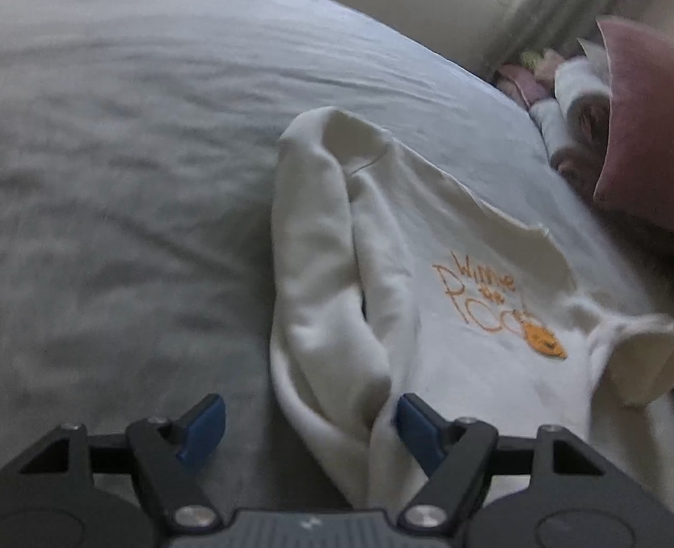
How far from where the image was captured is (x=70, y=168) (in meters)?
0.197

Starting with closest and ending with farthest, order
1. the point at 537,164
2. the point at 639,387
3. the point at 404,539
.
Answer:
the point at 404,539 → the point at 639,387 → the point at 537,164

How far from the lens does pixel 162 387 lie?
145 millimetres

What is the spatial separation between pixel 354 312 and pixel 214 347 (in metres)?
0.066

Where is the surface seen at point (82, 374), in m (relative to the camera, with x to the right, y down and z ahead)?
(-0.103, 0.039, 0.131)

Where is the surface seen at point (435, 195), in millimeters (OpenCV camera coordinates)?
(87, -69, 333)

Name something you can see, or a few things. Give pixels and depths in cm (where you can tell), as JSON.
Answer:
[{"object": "cream sweatshirt", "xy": [452, 274], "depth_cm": 28.7}, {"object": "grey bed sheet", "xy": [93, 148], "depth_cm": 21.6}, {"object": "dusty pink pillow", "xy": [657, 137]}]

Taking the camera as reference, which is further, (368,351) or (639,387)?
(639,387)

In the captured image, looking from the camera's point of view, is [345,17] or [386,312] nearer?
[386,312]

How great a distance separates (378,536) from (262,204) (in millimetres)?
222

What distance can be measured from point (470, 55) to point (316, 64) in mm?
1926

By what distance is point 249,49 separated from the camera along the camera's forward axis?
1.460ft

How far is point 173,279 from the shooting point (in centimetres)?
18.2

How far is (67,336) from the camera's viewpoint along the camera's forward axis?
0.452 ft

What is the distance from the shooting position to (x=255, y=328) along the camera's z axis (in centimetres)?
18.5

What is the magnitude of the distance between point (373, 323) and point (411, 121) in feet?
1.319

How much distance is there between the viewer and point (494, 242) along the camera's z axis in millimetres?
345

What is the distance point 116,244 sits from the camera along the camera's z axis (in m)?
0.179
